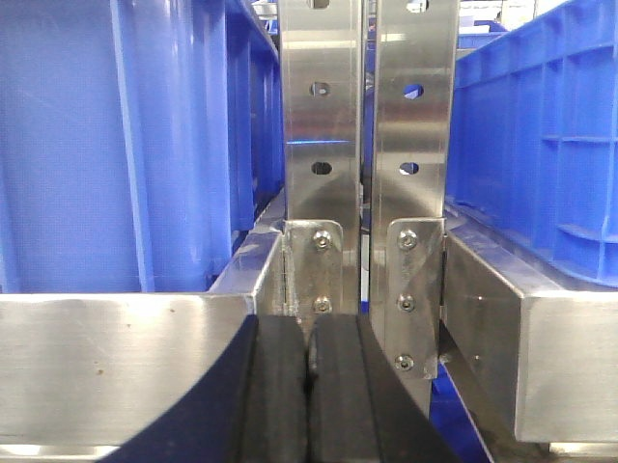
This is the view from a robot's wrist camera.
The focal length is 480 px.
Looking at this photo, what's the depth of pixel (121, 335) in mm?

213 mm

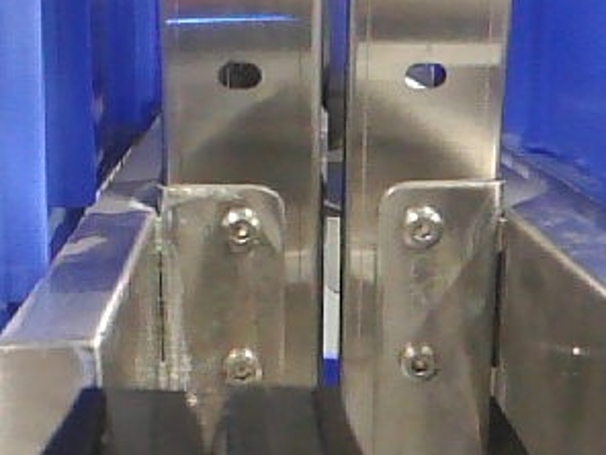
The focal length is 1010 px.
Looking at this photo, what's the depth of pixel (357, 367) in mm?

355 mm

